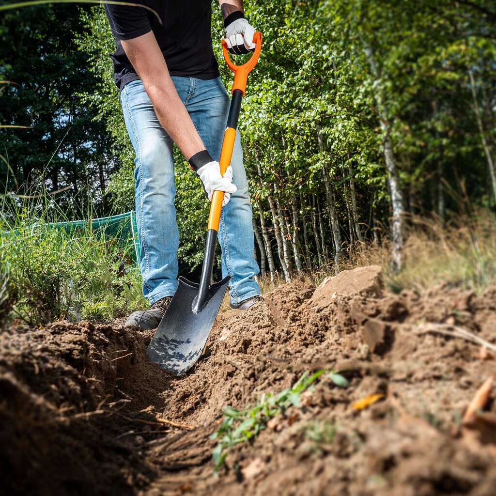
The black shovel shaft @ (x=215, y=226) length? (in m) Tell me briefly.
=> The true length of the black shovel shaft @ (x=215, y=226), not its pixel size, is 0.71 metres.
Not the length, the width: how wide is the glove with black cuff @ (x=212, y=176)? (in m) Tell me briefly.
=> The glove with black cuff @ (x=212, y=176) is approximately 0.11 metres in width.
What distance separates the gray sneaker @ (x=148, y=315) from the camera? (in m) Tell me briefly.
=> The distance from the camera to the gray sneaker @ (x=148, y=315) is 2.16 metres.
